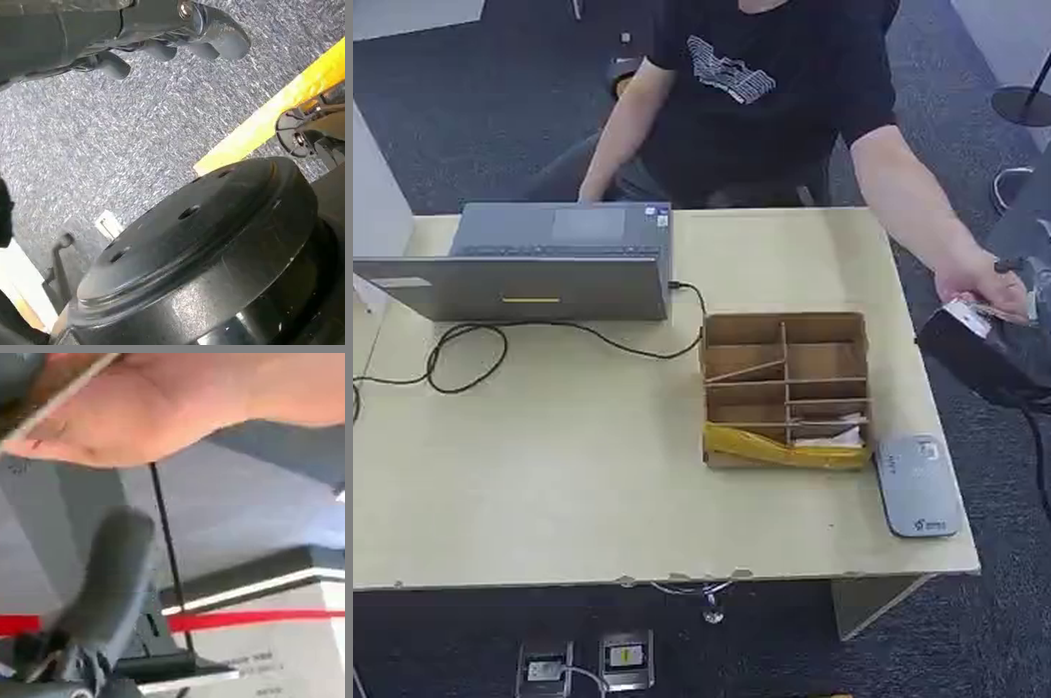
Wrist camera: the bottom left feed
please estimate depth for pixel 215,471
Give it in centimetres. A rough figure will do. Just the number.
340

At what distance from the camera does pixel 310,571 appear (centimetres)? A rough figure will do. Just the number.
581

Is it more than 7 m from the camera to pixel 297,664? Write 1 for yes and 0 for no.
0

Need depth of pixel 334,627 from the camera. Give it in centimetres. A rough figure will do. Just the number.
560

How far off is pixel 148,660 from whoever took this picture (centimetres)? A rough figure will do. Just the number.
111

